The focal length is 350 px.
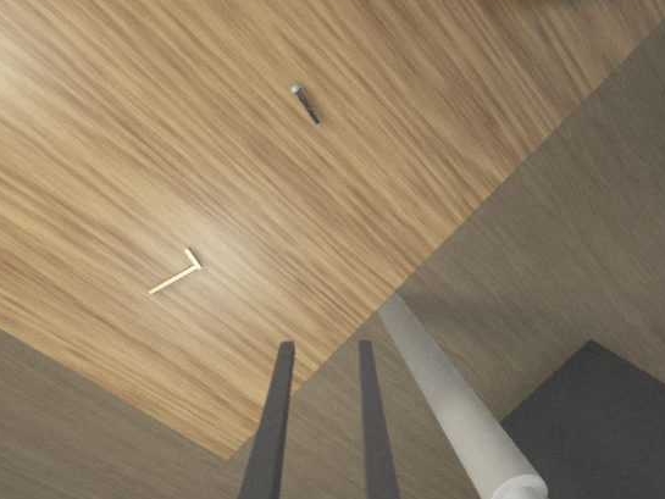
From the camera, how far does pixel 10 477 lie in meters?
1.163

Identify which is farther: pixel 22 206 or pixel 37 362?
pixel 37 362

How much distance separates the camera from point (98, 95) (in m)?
0.313

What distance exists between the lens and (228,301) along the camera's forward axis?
373 millimetres

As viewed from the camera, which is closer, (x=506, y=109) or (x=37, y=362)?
(x=506, y=109)

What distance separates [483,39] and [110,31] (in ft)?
1.105

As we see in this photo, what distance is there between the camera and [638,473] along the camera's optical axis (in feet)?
3.054

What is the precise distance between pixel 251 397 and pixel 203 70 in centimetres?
34.5

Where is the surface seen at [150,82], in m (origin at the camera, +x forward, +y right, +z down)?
(0.315, -0.160, -0.147)

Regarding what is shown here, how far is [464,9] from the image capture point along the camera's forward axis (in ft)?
1.071

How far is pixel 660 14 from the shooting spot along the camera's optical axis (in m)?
0.347

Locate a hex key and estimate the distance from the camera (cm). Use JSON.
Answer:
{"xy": [181, 273], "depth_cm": 35.4}

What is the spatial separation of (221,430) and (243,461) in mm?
1024

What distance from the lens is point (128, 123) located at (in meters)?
0.321

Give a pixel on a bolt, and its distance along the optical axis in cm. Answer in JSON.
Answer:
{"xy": [304, 101], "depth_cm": 32.4}

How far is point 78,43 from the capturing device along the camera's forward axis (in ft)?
0.991

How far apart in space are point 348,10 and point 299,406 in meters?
1.198

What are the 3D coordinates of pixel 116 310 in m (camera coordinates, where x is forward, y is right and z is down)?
(0.363, -0.220, 0.063)
